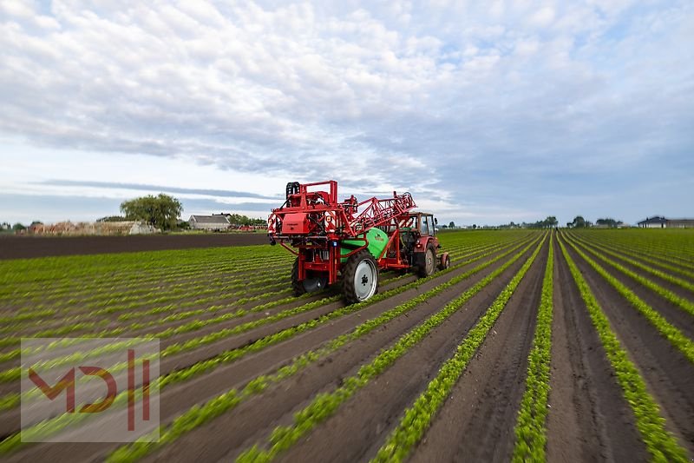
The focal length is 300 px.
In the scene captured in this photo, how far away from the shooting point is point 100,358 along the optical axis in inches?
181

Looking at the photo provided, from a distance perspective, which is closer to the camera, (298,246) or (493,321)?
(493,321)

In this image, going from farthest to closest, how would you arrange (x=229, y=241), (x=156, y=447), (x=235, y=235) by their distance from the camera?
(x=235, y=235) → (x=229, y=241) → (x=156, y=447)

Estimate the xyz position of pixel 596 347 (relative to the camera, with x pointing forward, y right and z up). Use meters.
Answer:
(5.23, 4.33, -2.02)

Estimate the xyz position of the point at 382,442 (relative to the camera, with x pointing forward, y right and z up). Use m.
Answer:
(2.88, 0.33, -2.01)

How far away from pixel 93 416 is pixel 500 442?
4.22 meters

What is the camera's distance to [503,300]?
8.00 metres

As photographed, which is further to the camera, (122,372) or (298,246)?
(298,246)

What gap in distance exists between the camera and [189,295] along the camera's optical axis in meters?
8.51

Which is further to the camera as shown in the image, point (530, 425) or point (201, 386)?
point (201, 386)

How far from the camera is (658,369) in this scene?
4.46m

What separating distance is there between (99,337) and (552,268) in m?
17.0

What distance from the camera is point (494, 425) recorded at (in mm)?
3166

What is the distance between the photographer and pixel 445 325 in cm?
620

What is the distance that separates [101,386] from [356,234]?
557cm

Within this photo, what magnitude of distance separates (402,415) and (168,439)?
233cm

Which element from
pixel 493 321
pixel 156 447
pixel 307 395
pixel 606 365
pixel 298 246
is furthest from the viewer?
pixel 298 246

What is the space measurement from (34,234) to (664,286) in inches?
2425

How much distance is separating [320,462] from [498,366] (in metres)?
3.13

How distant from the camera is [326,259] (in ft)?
26.2

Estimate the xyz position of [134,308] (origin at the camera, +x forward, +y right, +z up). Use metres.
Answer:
(7.27, -5.11, -1.86)

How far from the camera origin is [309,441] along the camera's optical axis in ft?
9.38

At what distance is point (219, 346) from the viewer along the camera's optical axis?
5059 millimetres
